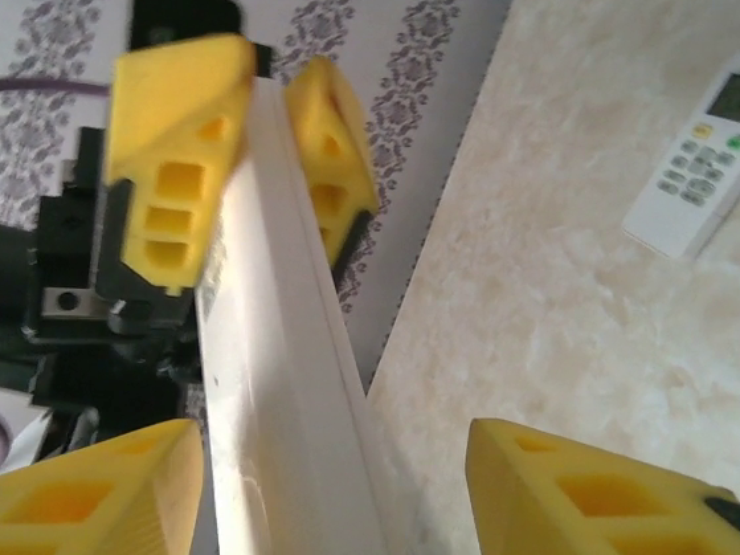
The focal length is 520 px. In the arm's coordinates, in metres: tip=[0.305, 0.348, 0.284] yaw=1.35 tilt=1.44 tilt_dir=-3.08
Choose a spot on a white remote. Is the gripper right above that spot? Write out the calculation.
White remote: at (706, 170)
Spot straight below the gripper: (334, 444)
Offset right in the picture ≈ 0.014 m
Offset up in the picture ≈ 0.219 m
Picture right, in the arm's axes = (cos(yaw), sin(yaw)) = (cos(1.35), sin(1.35)) = (0.219, 0.976)
Picture up, in the arm's axes = (-sin(yaw), cos(yaw)) = (-0.976, 0.219)
Move = offset right × picture right + offset up × picture up = 0.014 × (0.219, 0.976) + 0.219 × (-0.976, 0.219) = (-0.211, 0.062) m
New position = tip + move = (0.305, 0.348) + (-0.211, 0.062) = (0.094, 0.410) m
Length of the move = √((-0.211)² + 0.062²) = 0.220 m
Lined up (within 0.02 m)? 0.220 ≥ 0.02, so no
